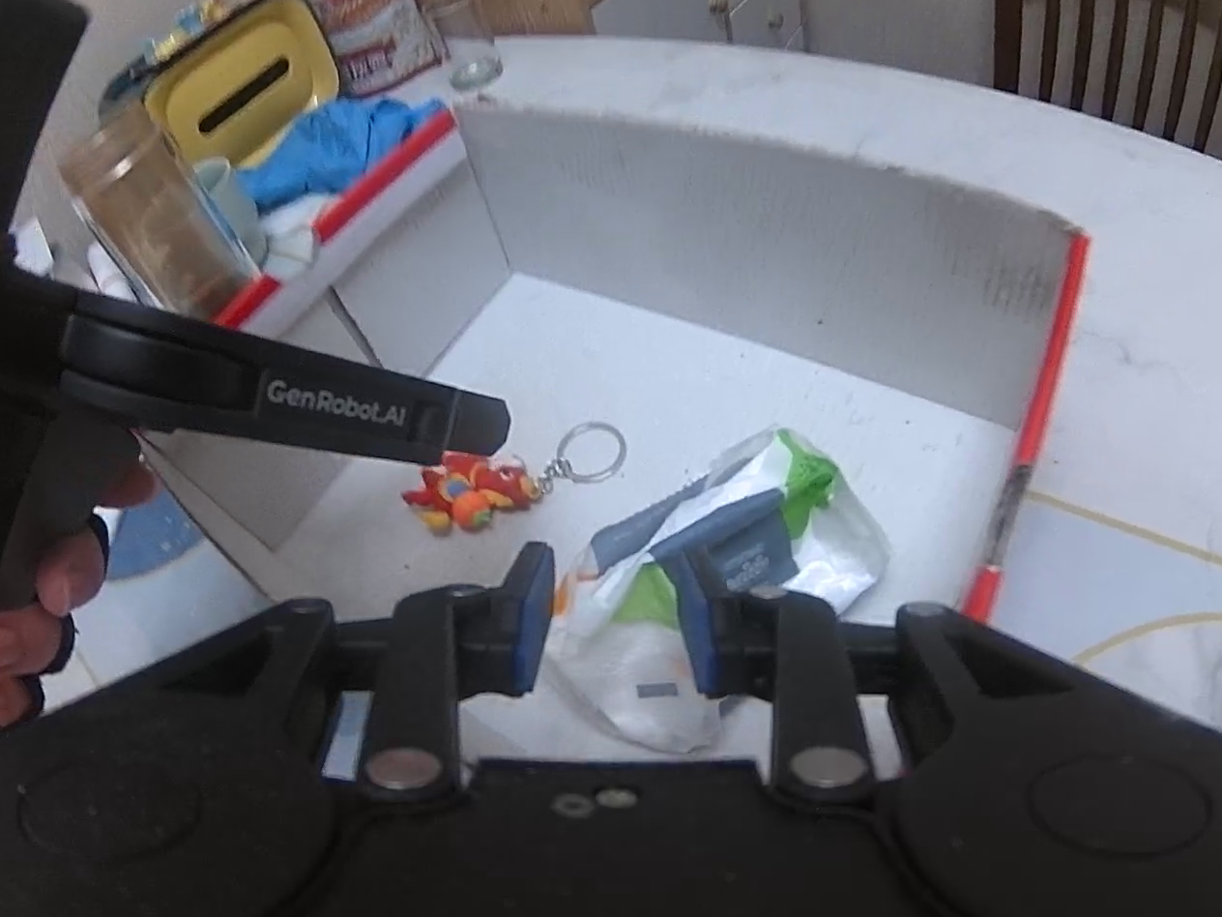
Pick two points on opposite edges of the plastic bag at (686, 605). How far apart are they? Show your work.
Physical size ~ 11.3 cm
Edge pixels: (585, 706), (833, 462)
Apparent size = sqrt((833 - 585)**2 + (706 - 462)**2) = 348 px
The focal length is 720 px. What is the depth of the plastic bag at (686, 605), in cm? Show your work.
Depth = focal length * physical size / apparent size = 720 * 11.3 / 348 = 23.4 cm
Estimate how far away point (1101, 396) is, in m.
0.268
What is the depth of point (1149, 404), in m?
0.259
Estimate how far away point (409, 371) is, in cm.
34.7
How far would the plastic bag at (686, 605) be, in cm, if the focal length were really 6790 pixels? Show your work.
Depth = focal length * physical size / apparent size = 6790 * 11.3 / 348 = 220.5 cm
